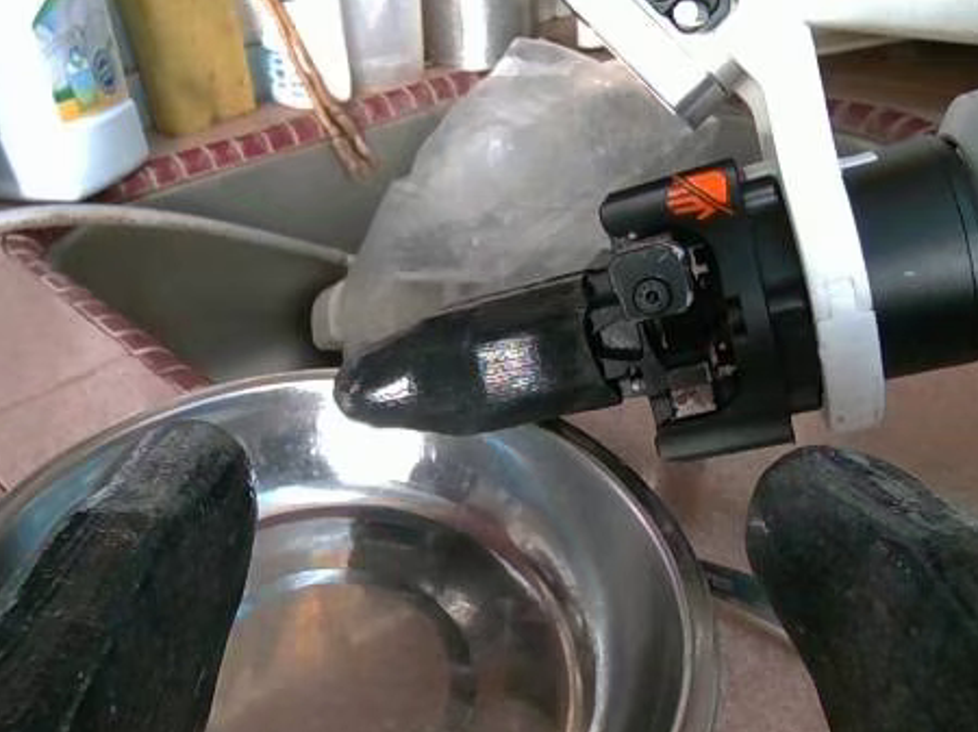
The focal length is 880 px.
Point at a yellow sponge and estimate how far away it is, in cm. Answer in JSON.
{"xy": [181, 7], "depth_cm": 51.6}
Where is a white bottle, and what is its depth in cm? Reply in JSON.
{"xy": [46, 116], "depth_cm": 42.6}
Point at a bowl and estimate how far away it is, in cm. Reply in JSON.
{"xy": [461, 724], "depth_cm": 17.6}
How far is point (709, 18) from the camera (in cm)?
15.3
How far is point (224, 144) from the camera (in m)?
0.524
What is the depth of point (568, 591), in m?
0.193
